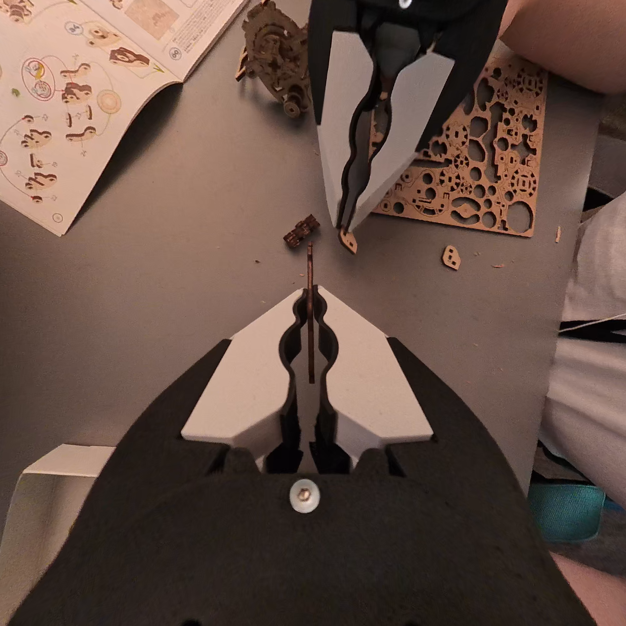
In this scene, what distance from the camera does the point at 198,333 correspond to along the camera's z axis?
210 mm

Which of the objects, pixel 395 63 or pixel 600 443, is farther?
pixel 600 443

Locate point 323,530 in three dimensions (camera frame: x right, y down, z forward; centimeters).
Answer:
(0.2, 3.8, 4.6)

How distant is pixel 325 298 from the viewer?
0.389 ft

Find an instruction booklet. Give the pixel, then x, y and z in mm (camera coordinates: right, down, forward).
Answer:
(67, 101), at (-168, -145, 180)

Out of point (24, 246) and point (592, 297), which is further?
point (592, 297)

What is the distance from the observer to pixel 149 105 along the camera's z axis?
0.657ft

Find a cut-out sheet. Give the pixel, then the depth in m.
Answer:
(474, 169), 0.252 m

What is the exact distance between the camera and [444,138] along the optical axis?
0.242m

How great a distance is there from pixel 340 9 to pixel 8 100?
222mm

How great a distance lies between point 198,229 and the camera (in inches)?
8.21

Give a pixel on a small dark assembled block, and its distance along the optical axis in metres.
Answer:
(301, 232), 0.208 metres

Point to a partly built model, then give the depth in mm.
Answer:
(274, 67), 184 mm

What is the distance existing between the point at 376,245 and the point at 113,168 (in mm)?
215

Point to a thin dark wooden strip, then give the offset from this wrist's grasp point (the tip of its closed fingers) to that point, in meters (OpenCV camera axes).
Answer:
(310, 267), offset (-0.001, -0.010, -0.013)

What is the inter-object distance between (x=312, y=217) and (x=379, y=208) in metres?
0.063

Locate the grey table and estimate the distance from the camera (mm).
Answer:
[169,288], 205 mm

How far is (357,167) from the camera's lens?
0.762ft

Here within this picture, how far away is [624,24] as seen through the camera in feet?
0.687

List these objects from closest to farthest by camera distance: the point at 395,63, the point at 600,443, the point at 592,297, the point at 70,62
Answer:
the point at 395,63 → the point at 70,62 → the point at 600,443 → the point at 592,297

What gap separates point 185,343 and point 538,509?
0.558 meters

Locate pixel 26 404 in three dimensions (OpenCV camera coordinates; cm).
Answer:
(-20.6, 6.5, 18.9)

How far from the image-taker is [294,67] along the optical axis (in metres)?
0.184
